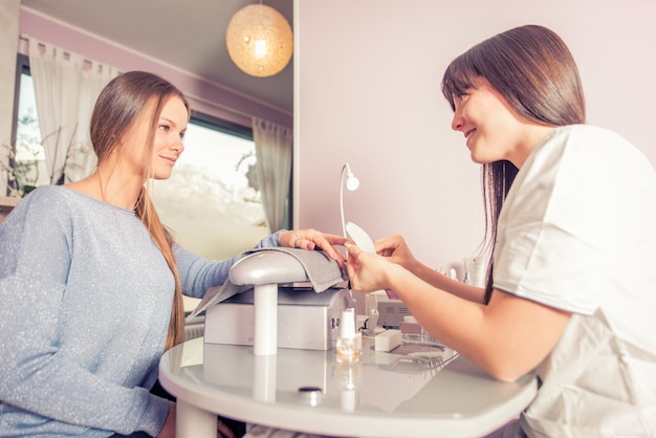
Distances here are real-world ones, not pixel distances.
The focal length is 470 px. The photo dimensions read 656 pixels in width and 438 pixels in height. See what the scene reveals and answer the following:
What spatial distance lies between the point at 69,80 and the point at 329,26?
1945 millimetres

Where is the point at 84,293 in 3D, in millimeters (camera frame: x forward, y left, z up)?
(963, 495, -152)

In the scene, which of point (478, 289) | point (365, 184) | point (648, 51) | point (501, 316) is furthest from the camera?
point (365, 184)

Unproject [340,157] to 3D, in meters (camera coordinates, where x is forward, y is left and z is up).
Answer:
(2.02, -0.05, 0.26)

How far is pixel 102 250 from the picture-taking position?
101cm

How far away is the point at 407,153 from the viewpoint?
6.05 feet

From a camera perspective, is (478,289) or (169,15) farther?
(169,15)

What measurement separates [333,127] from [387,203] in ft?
1.41

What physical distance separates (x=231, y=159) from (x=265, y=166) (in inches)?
14.2

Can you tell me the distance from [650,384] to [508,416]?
9.7 inches

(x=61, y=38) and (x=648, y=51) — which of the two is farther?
(x=61, y=38)

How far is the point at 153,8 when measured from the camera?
9.64 feet

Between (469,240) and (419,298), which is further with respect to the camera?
(469,240)

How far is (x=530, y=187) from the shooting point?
2.30 ft

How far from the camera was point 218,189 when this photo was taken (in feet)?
12.7

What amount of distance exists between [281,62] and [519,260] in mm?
2224

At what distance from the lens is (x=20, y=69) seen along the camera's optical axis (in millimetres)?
2926

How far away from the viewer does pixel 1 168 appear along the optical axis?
8.78ft

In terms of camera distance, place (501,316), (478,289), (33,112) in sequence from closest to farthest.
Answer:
(501,316)
(478,289)
(33,112)

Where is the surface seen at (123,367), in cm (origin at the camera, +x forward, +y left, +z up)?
(101, 44, -32)

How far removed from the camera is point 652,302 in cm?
72

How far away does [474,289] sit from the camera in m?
1.14

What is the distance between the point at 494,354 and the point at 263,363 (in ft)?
1.29
